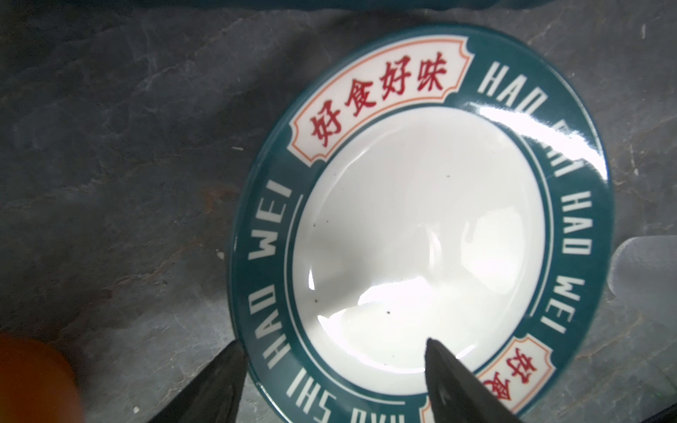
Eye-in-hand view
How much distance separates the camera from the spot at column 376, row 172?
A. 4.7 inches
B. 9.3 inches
A.
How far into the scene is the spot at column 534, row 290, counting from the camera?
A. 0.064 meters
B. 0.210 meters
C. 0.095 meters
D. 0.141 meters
D.
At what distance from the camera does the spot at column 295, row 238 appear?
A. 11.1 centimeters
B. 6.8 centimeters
A.
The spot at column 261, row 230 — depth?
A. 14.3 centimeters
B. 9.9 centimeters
B.
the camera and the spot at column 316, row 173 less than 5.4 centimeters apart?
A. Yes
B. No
B.
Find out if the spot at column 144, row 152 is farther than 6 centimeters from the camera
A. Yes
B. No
A.
